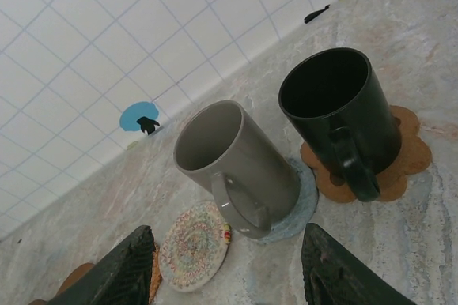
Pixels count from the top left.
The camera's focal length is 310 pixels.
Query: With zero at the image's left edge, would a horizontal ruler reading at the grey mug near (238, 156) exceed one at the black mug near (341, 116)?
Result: No.
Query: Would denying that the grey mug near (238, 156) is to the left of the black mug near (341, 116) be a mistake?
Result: Yes.
